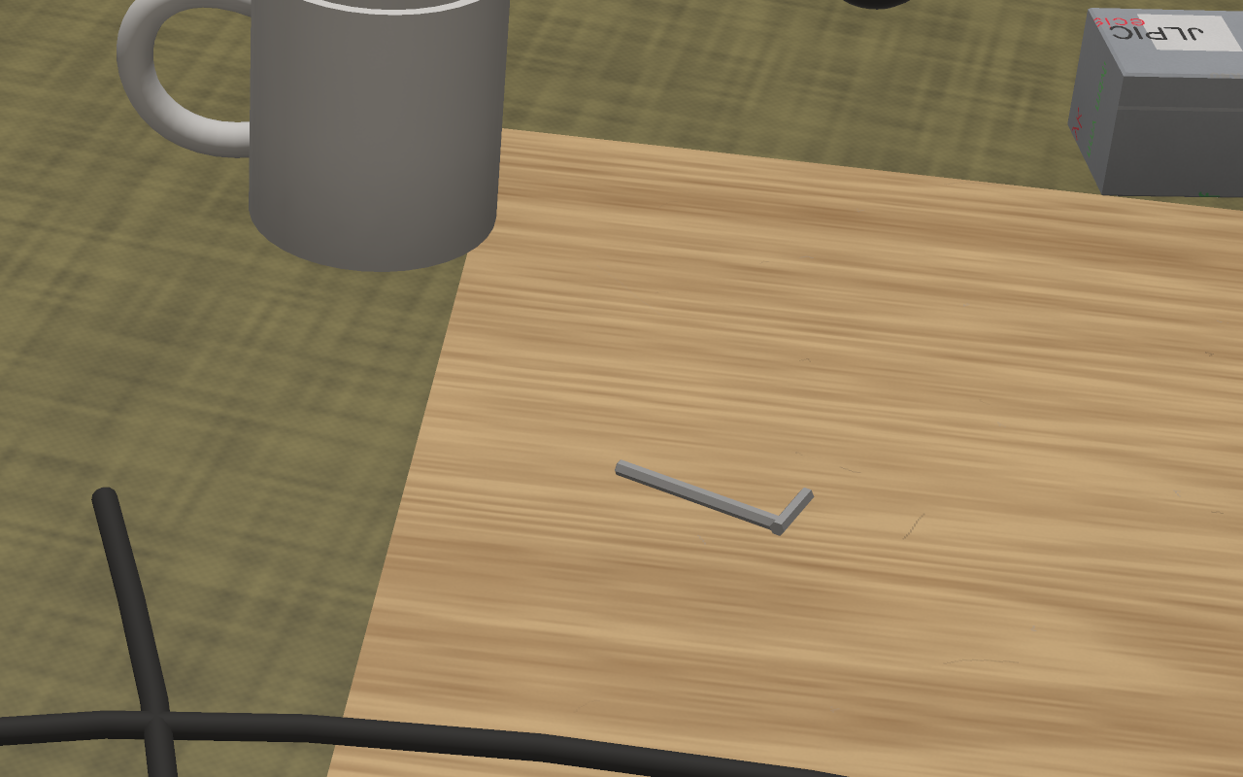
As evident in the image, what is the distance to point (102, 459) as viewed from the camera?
741 mm

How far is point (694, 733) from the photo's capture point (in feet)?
2.193

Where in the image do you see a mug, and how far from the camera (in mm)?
(352, 122), 799 mm

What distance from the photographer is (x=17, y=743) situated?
2.118 ft

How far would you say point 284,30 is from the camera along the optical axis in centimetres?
79.5

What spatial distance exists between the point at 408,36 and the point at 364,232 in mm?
60

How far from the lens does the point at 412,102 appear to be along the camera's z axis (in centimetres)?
79.8

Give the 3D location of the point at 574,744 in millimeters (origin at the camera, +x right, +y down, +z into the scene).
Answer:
(-10, 77, 653)

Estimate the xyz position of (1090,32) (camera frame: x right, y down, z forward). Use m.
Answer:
(0.140, -0.106, 0.904)

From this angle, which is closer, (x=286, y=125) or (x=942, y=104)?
(x=286, y=125)

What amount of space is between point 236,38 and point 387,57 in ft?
0.529

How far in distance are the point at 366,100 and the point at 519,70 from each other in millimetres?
145

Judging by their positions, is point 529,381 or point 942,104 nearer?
point 529,381

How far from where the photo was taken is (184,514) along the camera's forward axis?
725 mm

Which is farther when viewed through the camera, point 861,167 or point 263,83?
point 861,167

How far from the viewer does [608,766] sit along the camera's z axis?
0.652m

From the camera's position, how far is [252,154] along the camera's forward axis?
0.830m

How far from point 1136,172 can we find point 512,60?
0.642ft
